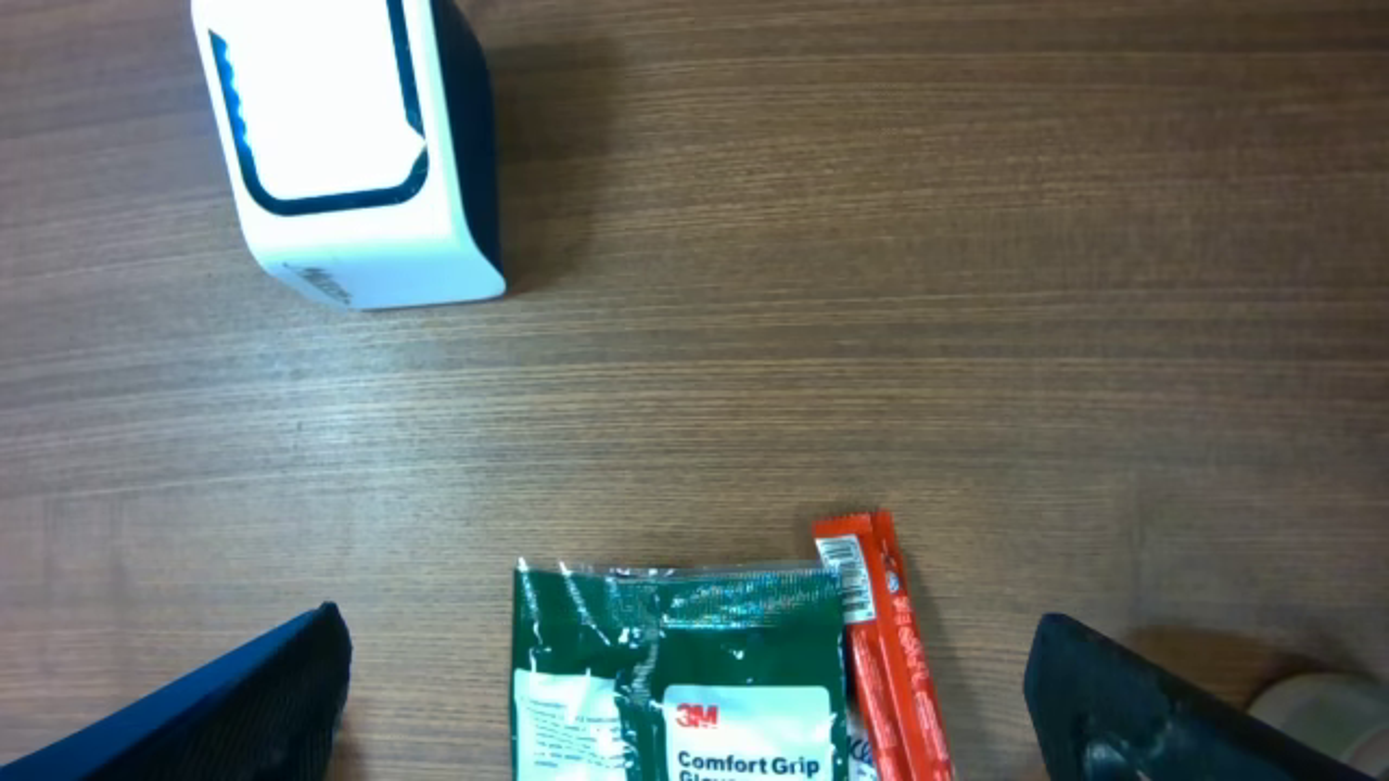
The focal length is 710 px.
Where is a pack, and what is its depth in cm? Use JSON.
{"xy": [678, 664], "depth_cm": 26.0}
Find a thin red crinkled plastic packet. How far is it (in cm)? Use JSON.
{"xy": [856, 539], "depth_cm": 27.0}
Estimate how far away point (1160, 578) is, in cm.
26.5
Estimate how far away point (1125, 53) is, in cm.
28.3
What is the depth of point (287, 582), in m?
0.313
